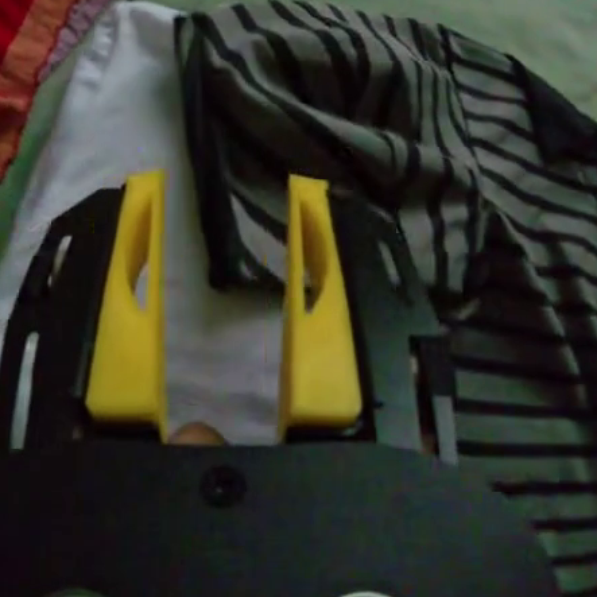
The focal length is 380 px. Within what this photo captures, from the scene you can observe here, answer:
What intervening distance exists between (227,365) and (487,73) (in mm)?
376

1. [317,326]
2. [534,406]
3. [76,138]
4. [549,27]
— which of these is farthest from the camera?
[549,27]

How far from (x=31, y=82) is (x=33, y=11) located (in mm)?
101

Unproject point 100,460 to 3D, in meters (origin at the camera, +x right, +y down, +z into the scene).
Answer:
(-0.029, 0.027, 0.052)

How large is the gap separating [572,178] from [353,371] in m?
0.374

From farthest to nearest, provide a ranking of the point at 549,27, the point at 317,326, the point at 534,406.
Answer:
the point at 549,27, the point at 534,406, the point at 317,326

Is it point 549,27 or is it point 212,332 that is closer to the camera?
point 212,332

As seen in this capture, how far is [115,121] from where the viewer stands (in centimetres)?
20.2

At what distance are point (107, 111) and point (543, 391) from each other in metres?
0.398

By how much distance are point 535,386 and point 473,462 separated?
0.080 m

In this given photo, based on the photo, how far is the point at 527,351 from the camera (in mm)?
295

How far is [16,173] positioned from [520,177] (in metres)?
0.497

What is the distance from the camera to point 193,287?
8.65 inches

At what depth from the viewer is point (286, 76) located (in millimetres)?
227

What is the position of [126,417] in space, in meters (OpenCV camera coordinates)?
(-0.031, 0.023, 0.066)

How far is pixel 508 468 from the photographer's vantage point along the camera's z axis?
28.2cm

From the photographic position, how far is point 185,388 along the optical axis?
0.730ft

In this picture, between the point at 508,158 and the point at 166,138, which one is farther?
the point at 508,158

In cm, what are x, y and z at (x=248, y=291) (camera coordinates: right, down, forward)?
(-3.0, -0.4, 22.9)

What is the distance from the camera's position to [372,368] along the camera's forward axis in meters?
0.078

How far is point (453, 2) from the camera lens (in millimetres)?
418

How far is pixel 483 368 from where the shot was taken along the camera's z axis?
290 mm

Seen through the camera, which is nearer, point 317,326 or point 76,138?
point 317,326
